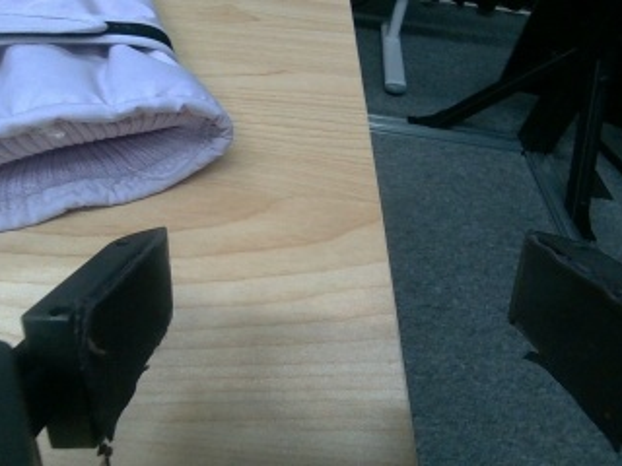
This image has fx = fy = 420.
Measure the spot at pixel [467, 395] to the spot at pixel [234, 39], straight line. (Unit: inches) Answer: 28.6
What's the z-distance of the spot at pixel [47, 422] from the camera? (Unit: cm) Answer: 6.2
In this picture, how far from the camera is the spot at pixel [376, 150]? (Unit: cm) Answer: 117.3
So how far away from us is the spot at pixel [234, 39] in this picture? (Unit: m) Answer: 0.245
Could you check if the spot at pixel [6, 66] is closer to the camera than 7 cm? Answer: nope
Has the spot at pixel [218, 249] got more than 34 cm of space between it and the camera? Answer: nope
